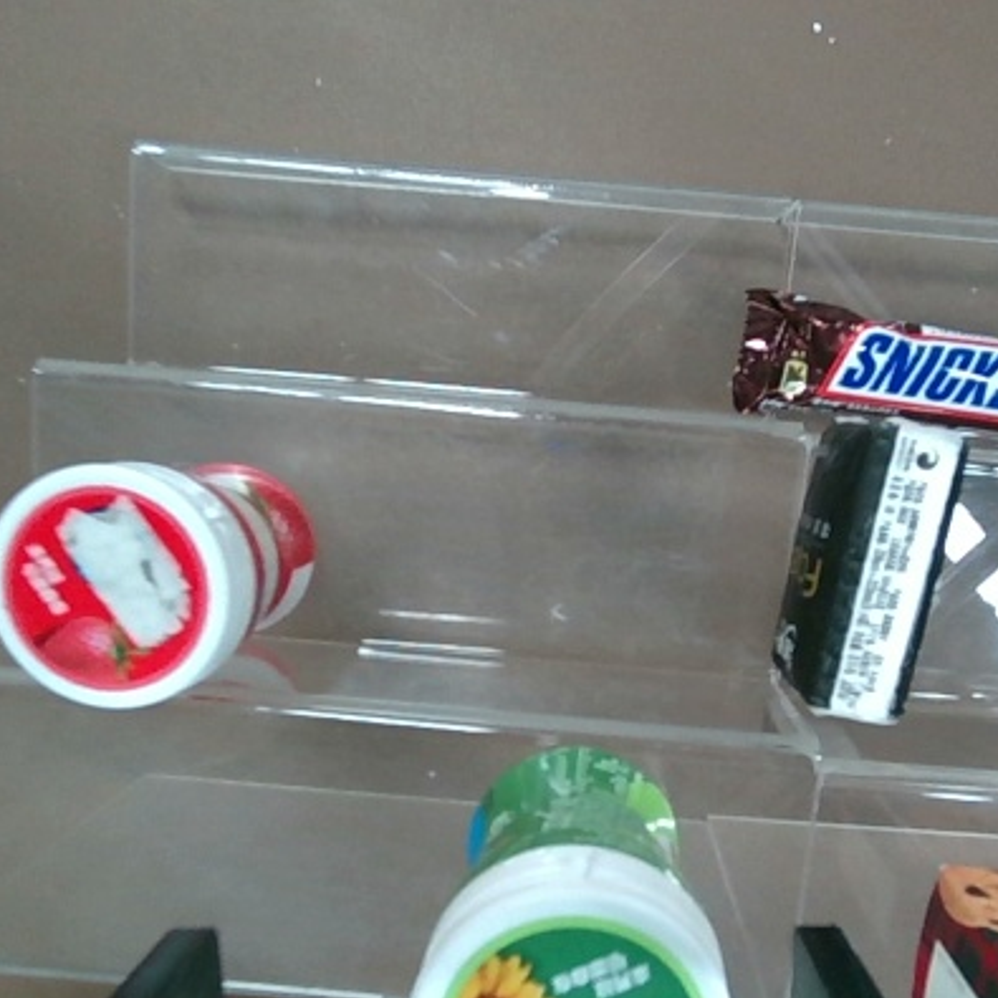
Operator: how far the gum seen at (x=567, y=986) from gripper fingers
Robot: 1.4 cm in a straight line.
